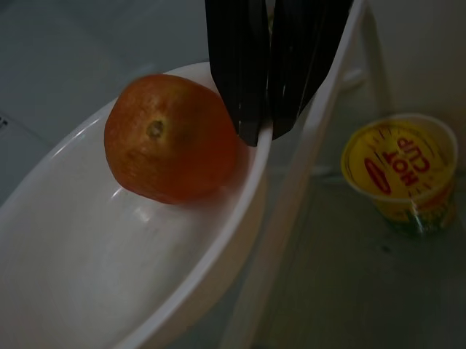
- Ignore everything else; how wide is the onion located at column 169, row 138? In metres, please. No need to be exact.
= 0.06
